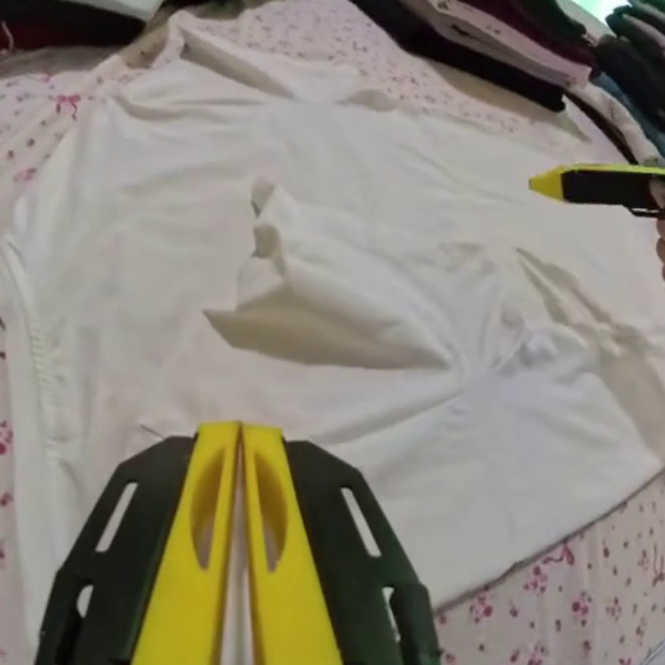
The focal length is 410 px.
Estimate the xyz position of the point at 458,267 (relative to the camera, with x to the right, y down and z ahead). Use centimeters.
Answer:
(8.8, -4.6, 28.7)

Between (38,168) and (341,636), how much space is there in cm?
29.7

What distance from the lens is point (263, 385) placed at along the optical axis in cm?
18.6

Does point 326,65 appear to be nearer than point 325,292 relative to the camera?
No

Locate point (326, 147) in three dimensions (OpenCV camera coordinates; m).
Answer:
(0.000, -0.144, 0.313)

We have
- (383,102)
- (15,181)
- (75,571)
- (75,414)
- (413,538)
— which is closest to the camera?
(75,571)

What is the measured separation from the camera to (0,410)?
139mm

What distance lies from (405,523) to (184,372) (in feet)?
0.40

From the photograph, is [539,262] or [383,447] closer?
[383,447]

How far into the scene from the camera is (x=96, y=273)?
7.29 inches

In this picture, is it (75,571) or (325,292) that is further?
(325,292)

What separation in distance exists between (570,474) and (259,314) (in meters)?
0.21

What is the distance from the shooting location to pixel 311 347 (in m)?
0.21

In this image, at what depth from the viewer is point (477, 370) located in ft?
0.79

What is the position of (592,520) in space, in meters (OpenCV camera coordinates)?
(0.172, 0.105, 0.221)

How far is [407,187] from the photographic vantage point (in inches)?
12.59

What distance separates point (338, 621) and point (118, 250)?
202mm

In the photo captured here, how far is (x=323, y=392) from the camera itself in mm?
195

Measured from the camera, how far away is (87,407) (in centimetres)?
15.1

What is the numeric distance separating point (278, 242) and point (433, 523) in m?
0.17

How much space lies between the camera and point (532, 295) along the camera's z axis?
30.7cm

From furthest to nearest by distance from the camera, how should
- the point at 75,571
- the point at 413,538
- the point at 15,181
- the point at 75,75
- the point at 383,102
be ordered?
the point at 383,102 → the point at 75,75 → the point at 15,181 → the point at 413,538 → the point at 75,571

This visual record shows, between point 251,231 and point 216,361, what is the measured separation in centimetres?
8.9
